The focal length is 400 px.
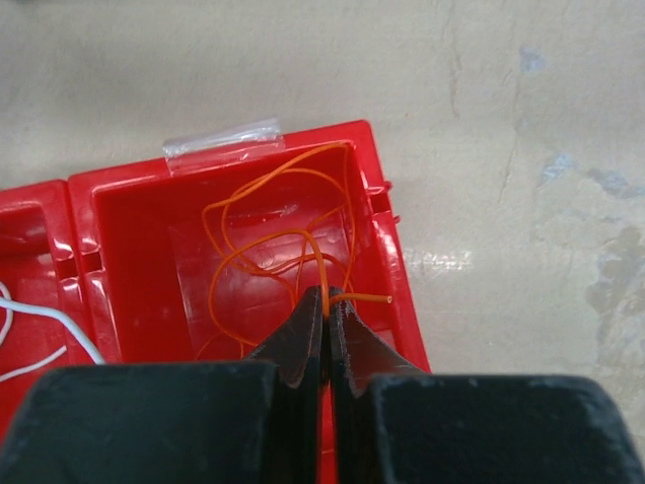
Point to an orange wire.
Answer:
(368,297)

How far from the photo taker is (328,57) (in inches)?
9.60

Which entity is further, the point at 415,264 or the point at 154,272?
the point at 415,264

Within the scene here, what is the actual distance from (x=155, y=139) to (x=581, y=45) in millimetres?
272

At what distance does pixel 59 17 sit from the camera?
9.43 inches

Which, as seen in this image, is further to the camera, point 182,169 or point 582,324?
point 582,324

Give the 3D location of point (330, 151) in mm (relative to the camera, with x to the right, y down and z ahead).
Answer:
(3, -36, 160)

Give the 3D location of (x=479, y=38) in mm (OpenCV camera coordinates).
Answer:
(99, -128, 249)

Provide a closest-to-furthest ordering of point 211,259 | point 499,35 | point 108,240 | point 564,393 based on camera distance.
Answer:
point 564,393, point 108,240, point 211,259, point 499,35

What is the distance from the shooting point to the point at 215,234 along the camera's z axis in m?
0.228

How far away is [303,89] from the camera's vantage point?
0.792 ft

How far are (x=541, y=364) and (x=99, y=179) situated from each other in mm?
248

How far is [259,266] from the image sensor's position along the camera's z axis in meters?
0.228

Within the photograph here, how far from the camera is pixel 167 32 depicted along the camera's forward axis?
0.241 metres

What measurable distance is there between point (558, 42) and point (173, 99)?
9.57 inches

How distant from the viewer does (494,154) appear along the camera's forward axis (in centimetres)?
24.2

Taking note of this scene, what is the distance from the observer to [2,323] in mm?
217

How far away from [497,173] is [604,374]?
0.137 m
